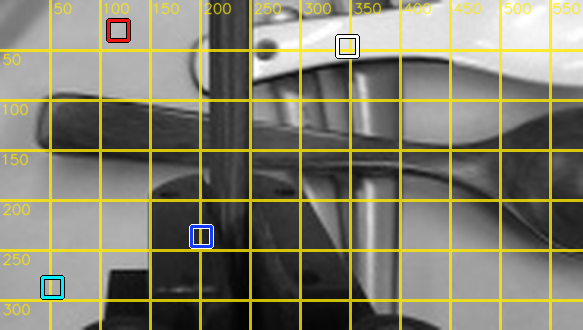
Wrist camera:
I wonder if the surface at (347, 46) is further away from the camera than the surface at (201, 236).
Yes.
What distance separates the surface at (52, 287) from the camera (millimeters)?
171 mm.
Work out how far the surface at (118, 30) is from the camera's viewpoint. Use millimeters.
192 mm.
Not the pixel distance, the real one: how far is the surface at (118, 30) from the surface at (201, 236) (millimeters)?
118 mm.
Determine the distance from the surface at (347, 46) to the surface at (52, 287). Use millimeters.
100 mm.
